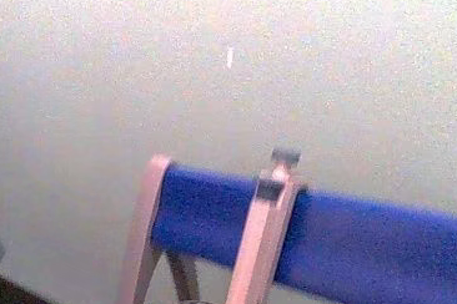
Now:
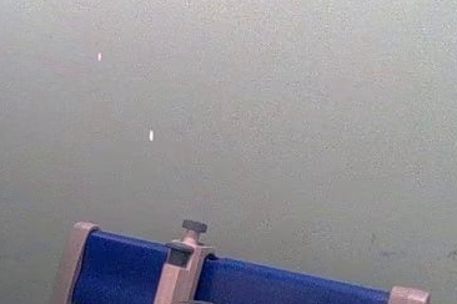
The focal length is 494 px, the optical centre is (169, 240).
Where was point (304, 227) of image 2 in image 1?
[410, 155]
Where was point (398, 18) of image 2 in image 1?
out of view
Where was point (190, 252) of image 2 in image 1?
[280, 187]
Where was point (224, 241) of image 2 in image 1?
[314, 174]
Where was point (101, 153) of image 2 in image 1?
[176, 83]
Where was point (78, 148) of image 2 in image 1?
[150, 79]
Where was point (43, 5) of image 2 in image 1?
out of view
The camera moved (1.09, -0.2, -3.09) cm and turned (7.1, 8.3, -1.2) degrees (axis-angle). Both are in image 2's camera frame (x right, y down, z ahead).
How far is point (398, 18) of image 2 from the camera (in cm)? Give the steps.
Match in image 1: out of view, so can't triangulate
Depth ≈ 37.9 cm
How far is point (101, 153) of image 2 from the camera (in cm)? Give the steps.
Match in image 1: (176, 83)
Lens distortion: small
With the camera's turn undone = (176, 83) rotated by (-7.1, -8.3, 1.2) degrees = (107, 147)
Parallax in x = 107 − 101 = 6 px, too small to triangulate
Depth ≈ 56.5 cm
